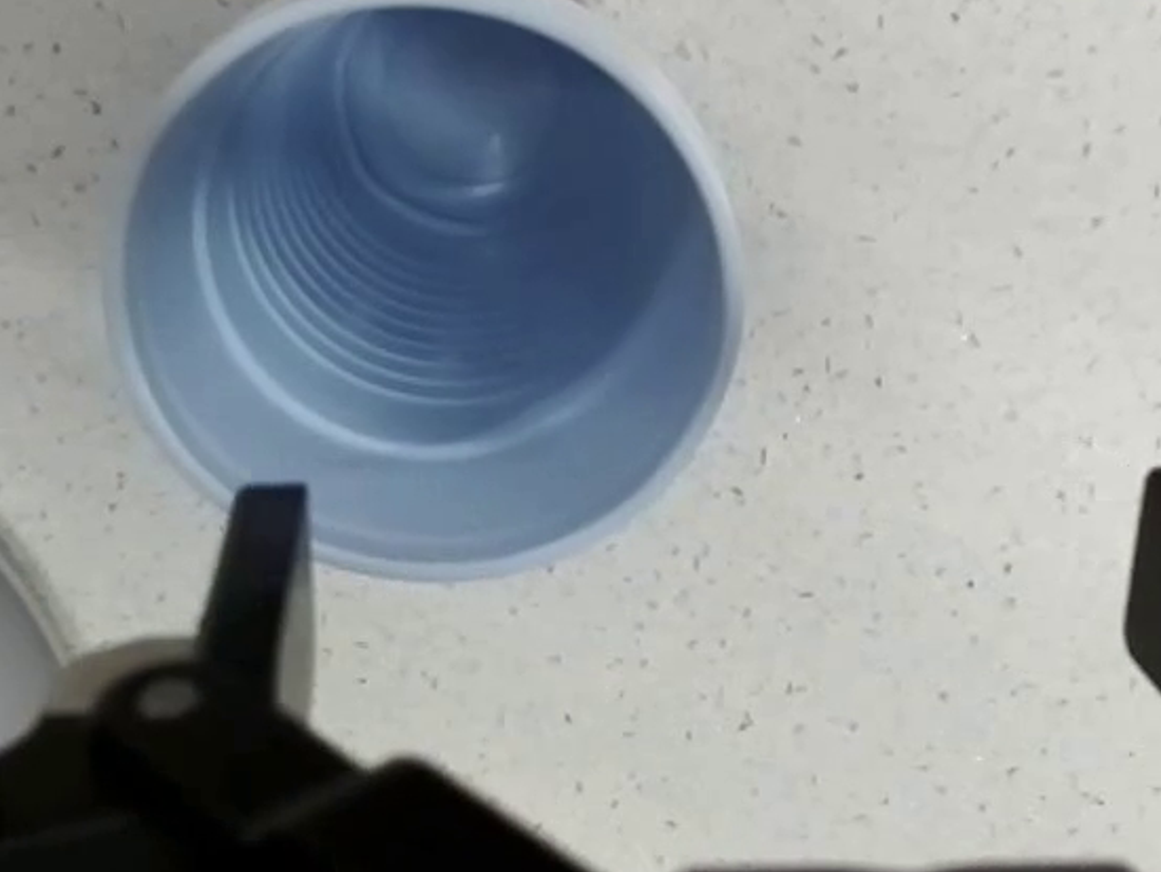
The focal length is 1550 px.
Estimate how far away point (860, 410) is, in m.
0.364
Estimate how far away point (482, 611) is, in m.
0.397
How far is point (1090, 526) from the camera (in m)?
0.370
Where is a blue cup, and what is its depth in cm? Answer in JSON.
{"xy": [425, 273], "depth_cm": 31.6}
